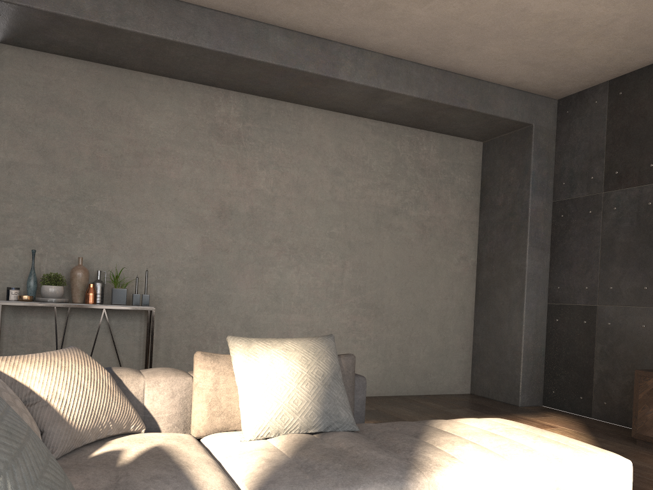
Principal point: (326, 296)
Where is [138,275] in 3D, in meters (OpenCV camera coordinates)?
(-1.57, -0.18, 4.70)

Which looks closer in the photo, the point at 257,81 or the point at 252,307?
the point at 257,81

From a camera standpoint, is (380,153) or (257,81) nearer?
(257,81)

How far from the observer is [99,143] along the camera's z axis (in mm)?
4558

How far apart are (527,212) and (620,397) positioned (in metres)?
1.90

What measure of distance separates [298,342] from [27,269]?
9.35 ft

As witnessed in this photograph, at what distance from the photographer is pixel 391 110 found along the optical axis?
5.29 metres

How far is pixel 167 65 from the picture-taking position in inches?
178

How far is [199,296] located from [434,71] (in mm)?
2879

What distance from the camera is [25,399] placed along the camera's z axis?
190 cm

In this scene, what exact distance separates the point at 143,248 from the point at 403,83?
2.64 meters

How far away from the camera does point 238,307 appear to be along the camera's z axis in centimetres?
506

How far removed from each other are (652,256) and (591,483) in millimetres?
3012

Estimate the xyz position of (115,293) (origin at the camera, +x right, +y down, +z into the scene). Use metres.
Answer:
(-1.66, -0.02, 4.45)

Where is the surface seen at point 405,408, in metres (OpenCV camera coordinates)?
(0.72, 1.01, 5.12)

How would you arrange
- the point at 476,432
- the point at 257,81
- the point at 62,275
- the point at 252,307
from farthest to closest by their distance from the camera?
the point at 252,307, the point at 257,81, the point at 62,275, the point at 476,432

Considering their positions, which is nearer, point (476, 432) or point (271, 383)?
point (271, 383)

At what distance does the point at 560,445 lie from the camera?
2.45m

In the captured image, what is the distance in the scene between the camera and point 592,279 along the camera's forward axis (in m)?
5.14

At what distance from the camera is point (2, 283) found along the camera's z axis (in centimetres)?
429

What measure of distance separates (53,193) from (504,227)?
166 inches

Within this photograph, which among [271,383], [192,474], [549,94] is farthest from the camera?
[549,94]

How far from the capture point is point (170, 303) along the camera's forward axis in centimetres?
481
